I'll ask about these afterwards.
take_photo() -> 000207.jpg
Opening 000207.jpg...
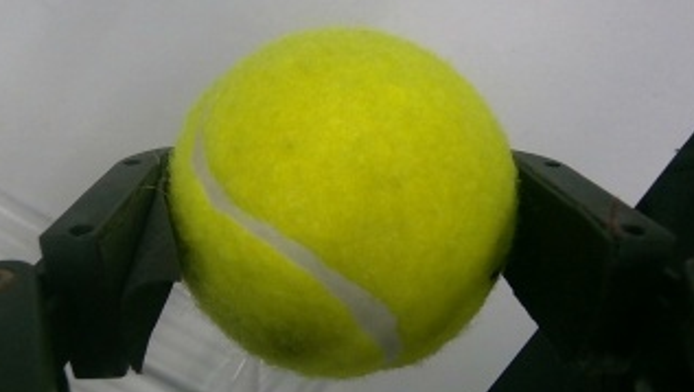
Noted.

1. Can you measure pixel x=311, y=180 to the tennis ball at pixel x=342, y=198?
0.5 cm.
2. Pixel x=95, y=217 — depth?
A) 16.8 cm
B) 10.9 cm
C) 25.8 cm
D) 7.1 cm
D
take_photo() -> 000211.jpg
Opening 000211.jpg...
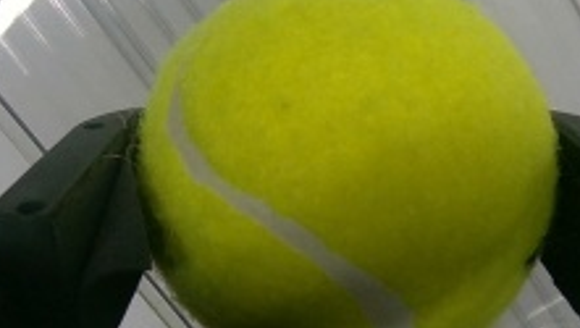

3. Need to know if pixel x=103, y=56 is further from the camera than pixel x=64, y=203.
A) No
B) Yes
B
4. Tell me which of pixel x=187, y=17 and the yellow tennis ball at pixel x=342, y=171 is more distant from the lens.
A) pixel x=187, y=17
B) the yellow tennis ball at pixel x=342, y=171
A
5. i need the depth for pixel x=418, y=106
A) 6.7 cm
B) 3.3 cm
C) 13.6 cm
A
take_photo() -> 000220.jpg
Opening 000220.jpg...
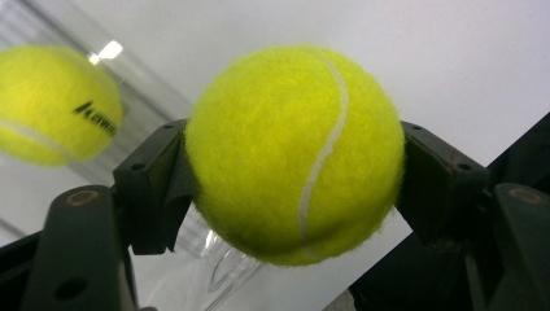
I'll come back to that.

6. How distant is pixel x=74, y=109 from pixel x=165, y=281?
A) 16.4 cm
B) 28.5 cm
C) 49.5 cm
A
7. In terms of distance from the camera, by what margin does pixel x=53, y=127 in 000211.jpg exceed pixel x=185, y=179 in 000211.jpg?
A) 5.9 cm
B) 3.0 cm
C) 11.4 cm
C
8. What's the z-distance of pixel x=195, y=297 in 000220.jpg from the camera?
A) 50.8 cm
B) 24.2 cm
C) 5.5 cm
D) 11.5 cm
B
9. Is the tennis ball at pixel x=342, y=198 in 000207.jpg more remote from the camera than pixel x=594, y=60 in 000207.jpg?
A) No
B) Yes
A
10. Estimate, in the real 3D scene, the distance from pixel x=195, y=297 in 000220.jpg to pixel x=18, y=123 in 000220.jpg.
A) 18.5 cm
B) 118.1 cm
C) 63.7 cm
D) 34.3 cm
A
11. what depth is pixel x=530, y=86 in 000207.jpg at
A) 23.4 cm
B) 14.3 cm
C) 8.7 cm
A
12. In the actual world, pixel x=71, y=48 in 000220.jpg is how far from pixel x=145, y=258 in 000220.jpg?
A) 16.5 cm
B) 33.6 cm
A
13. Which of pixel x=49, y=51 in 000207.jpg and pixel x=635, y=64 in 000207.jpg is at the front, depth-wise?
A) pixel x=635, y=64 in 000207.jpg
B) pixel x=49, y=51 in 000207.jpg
B
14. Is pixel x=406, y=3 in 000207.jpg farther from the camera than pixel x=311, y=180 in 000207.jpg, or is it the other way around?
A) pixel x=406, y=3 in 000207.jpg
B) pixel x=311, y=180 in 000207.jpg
A
